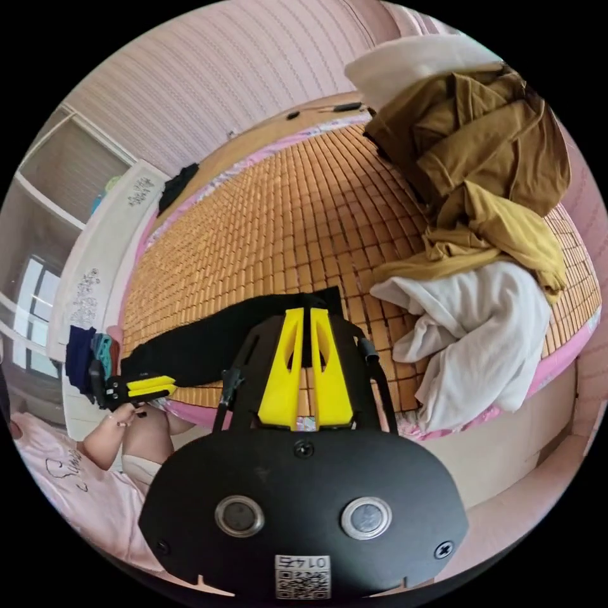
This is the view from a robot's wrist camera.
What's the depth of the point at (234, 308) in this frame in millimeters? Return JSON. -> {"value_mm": 400}
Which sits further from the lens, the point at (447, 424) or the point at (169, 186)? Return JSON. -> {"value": "point at (169, 186)"}
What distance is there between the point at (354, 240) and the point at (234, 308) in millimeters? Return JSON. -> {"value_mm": 304}
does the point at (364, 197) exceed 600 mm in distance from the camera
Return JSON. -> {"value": false}
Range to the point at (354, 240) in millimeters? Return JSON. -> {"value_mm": 332}
